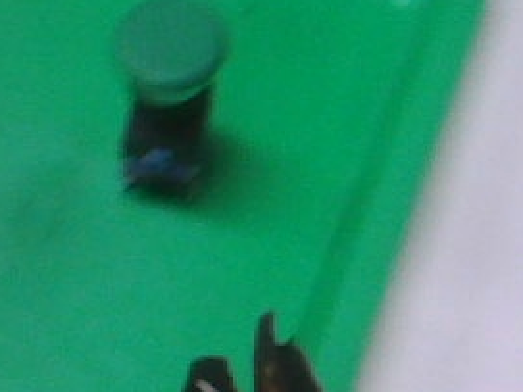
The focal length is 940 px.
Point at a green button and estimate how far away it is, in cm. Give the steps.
Position in the image: (172, 39)
Opposite edges: (118, 49), (225, 49)
Apparent size = 225 - 118 = 107 px
Physical size ≈ 3.5 cm
Depth = focal length · physical size / apparent size = 940 · 3.5 / 107 = 30.7 cm
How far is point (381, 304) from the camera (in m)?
0.318
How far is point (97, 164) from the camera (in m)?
0.372
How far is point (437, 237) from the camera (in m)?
0.365
